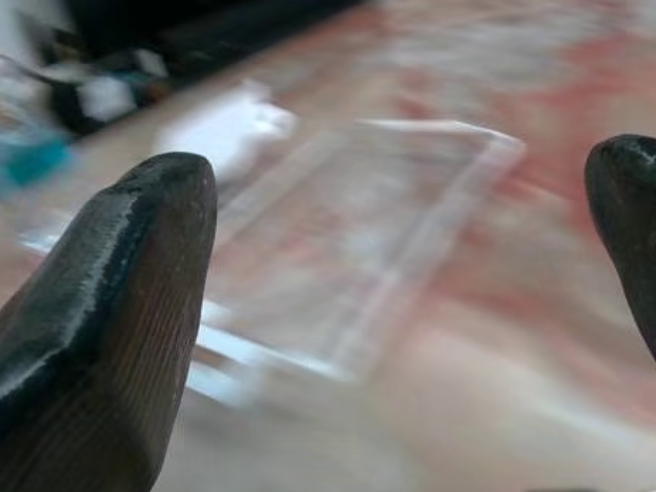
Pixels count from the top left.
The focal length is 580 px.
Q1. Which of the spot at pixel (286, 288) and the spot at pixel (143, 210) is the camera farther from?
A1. the spot at pixel (286, 288)

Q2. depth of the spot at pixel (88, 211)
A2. approx. 0.072 meters

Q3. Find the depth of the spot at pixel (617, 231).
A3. approx. 0.088 meters

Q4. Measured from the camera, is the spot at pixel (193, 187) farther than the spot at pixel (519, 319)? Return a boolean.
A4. false

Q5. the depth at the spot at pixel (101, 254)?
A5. approx. 0.063 meters

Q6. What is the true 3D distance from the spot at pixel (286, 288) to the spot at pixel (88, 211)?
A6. approx. 0.241 meters

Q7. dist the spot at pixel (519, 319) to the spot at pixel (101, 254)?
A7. approx. 0.208 meters

